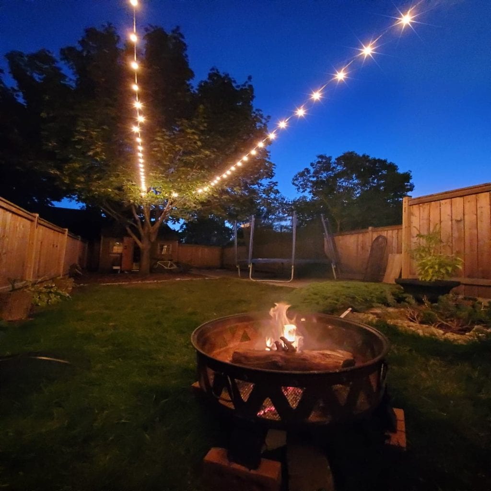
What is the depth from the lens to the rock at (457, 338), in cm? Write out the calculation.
Edge pixels: (440, 337), (474, 339)
Real size across the view ~ 32.6 cm
Size in pixels = sqrt((474 - 440)**2 + (339 - 337)**2) = 34 px
Focal length ~ 270 px
Distance from the camera = focal length * real size / size in pixels = 270 * 32.6 / 34 = 258.9 cm
